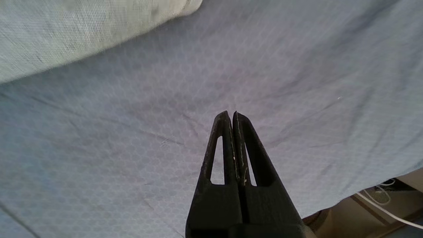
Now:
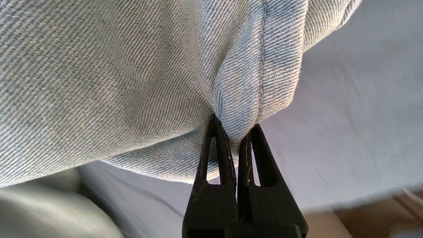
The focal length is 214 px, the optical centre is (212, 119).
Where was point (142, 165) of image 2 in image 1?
out of view
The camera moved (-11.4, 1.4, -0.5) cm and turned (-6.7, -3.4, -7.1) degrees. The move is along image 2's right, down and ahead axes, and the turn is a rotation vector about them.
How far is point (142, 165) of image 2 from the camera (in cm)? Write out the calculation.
Same point in image 1: out of view, so can't triangulate
Depth by eye ≈ 12.9 cm
